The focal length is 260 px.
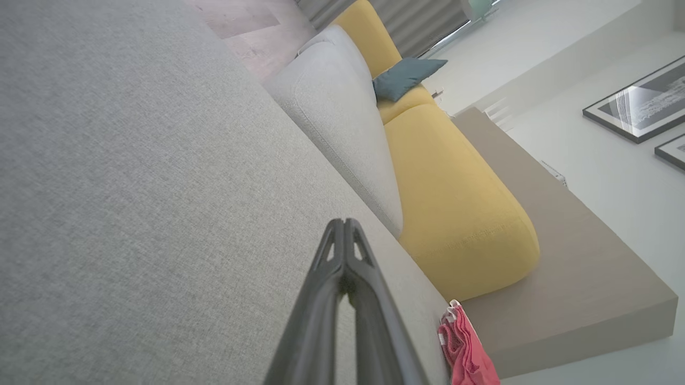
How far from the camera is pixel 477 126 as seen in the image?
1619mm

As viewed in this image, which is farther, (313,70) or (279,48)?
(279,48)

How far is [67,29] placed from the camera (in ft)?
0.574

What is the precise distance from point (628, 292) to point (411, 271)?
0.659m

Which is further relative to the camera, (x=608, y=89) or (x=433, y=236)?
(x=608, y=89)

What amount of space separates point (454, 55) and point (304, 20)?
1.671 meters

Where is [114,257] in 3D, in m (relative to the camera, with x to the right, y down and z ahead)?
(-0.126, 0.030, 0.140)

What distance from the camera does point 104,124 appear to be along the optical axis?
6.53 inches

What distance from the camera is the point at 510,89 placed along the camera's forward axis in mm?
1721

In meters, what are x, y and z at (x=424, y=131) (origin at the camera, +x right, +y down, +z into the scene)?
(0.410, -0.366, 1.305)

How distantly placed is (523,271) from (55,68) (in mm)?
1040

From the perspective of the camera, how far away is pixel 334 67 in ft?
3.329

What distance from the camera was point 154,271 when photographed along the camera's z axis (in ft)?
0.504

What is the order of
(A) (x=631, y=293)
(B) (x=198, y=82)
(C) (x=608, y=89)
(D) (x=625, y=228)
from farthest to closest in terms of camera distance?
1. (C) (x=608, y=89)
2. (D) (x=625, y=228)
3. (A) (x=631, y=293)
4. (B) (x=198, y=82)

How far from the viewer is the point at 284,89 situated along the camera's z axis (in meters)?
0.621

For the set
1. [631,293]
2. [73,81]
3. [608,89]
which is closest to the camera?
[73,81]

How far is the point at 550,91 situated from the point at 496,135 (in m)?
0.715

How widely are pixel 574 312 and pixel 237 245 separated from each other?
946 millimetres

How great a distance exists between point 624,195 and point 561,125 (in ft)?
2.143

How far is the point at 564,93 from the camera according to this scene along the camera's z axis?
5.558 ft

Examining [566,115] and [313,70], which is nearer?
[313,70]

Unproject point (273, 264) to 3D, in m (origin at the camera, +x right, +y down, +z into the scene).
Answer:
(-0.060, 0.053, 0.228)

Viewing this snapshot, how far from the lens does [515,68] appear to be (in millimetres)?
1766
